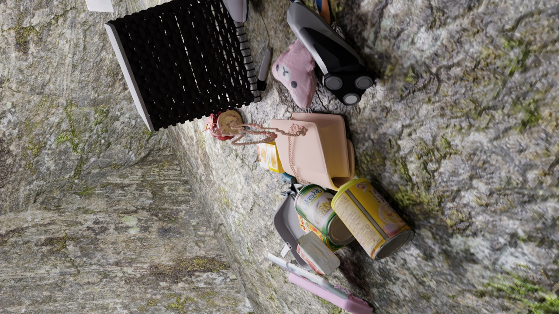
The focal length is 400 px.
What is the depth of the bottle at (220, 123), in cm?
111.4
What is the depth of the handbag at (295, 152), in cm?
63.6
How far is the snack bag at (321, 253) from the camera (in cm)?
76.0
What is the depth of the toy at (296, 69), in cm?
60.9
